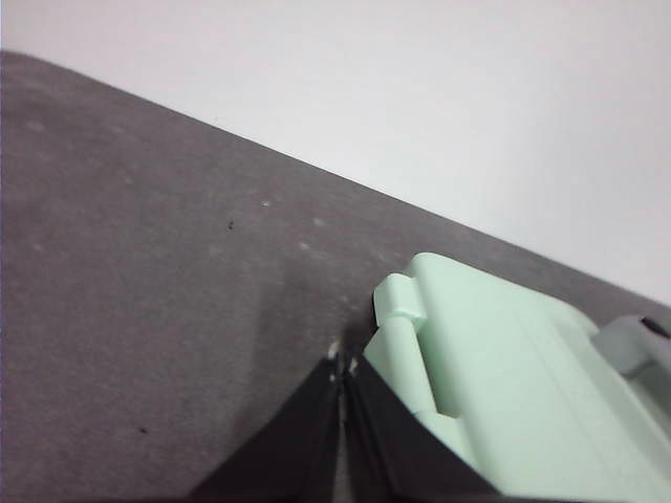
I'm checking: the spot at pixel (546,212) further than 50 cm from the camera?

Yes.

Is the spot at pixel (586,296) nearer the camera than the spot at pixel (58,60), or is it the reverse?

spot at pixel (58,60)

Estimate the true distance between the spot at pixel (373,121) and the spot at pixel (314,425). Measure in cm. Number only.

64.4

Which is farther from the spot the photo was taken from, the spot at pixel (314,425) or the spot at pixel (554,222)?

spot at pixel (554,222)

